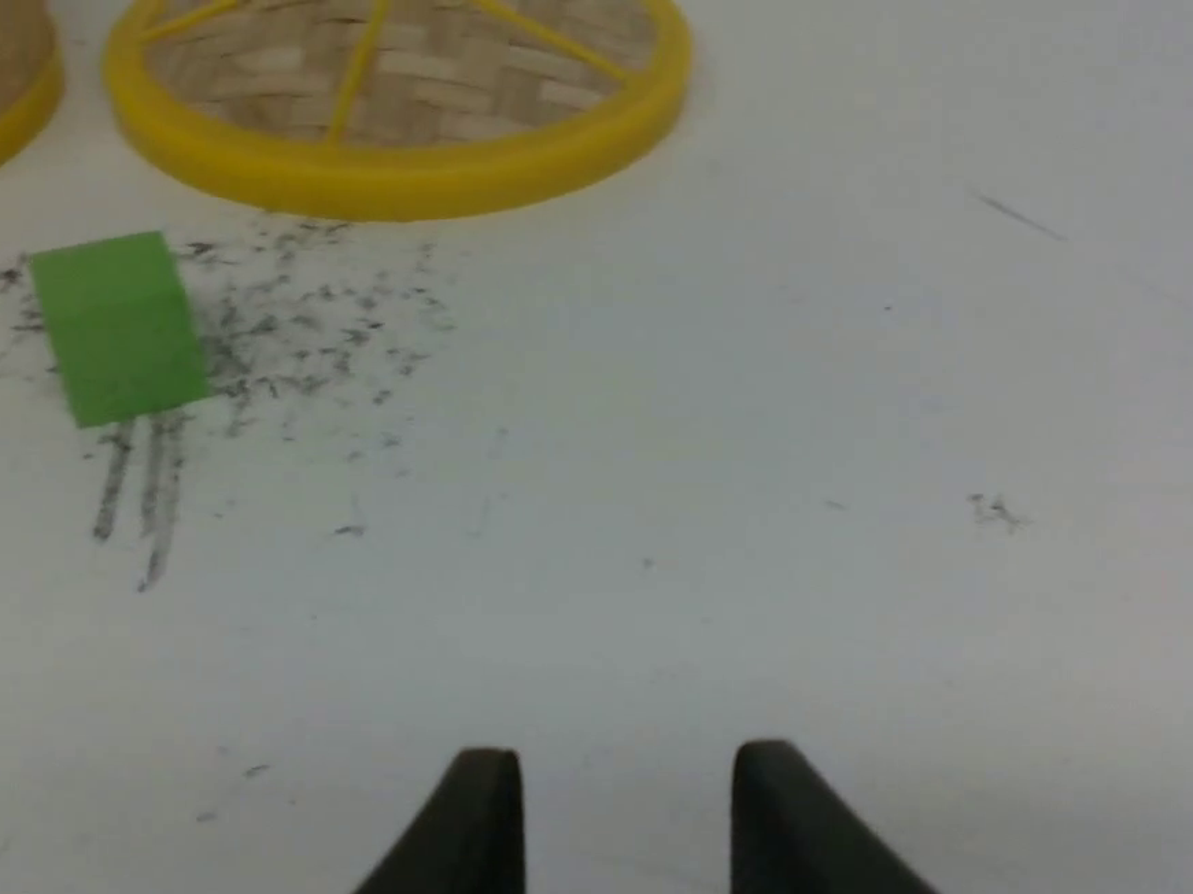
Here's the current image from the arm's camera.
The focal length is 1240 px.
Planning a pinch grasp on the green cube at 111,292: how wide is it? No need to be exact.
4 centimeters
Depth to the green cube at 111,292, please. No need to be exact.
32 centimeters
